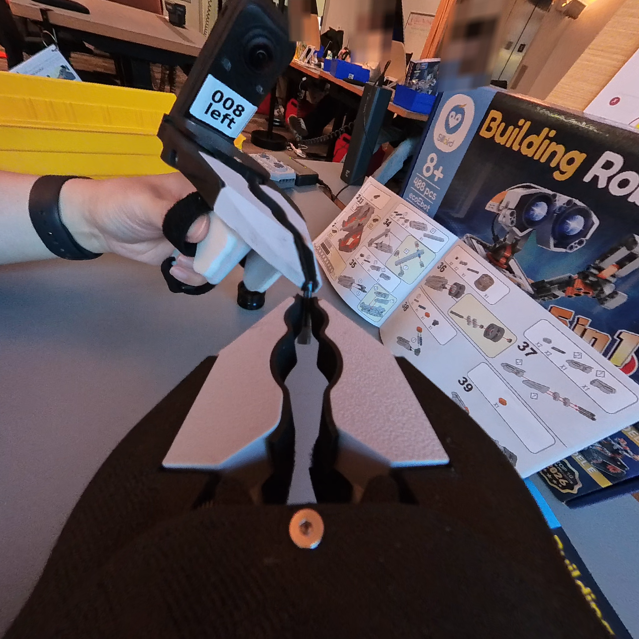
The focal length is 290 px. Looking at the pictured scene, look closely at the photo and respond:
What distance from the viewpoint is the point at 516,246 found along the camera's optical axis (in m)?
0.24

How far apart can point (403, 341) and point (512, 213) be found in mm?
141

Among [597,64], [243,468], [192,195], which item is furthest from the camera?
[597,64]

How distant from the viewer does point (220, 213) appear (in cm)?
15.4

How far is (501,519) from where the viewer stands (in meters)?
0.06

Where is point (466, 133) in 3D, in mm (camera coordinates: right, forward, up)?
(131, 269, 167)

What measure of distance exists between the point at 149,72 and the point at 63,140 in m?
1.43

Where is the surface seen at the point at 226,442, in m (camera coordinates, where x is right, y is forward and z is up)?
(-0.022, 0.068, -0.029)

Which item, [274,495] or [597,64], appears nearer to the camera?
[274,495]

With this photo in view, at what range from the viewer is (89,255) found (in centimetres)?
24.0

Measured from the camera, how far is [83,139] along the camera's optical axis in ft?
1.04

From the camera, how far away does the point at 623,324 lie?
0.19m

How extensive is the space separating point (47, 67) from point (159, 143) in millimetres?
1284

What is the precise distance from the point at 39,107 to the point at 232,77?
0.43m

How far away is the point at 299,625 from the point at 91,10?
2.14 meters

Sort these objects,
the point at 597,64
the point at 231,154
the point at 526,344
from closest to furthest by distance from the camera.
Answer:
the point at 231,154 → the point at 526,344 → the point at 597,64

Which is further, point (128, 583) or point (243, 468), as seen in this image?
point (243, 468)

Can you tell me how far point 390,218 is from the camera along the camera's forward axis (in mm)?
331

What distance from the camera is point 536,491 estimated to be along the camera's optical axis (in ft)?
0.79

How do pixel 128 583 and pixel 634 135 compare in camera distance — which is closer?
pixel 128 583

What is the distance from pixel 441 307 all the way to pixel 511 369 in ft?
0.25

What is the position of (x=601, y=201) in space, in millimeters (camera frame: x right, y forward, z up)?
(179, 193, 75)

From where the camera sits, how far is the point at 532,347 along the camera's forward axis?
227 mm
